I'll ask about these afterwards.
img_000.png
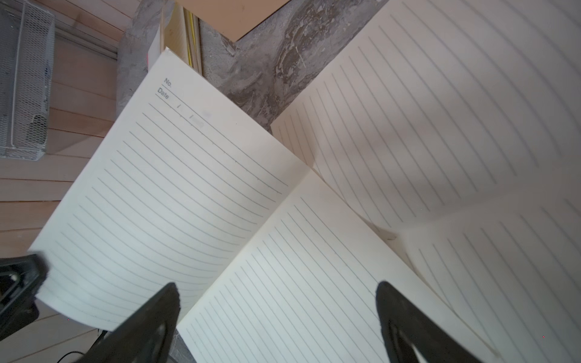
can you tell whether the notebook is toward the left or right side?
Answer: Right.
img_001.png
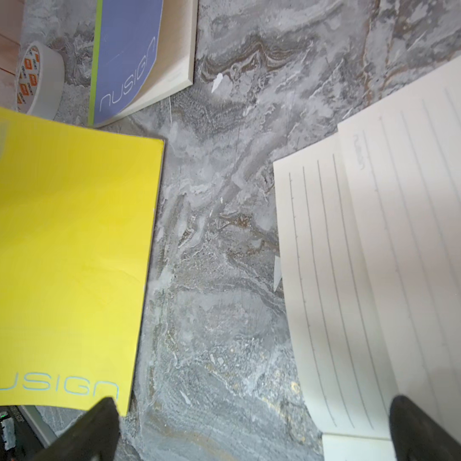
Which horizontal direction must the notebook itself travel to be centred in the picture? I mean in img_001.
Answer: Right.
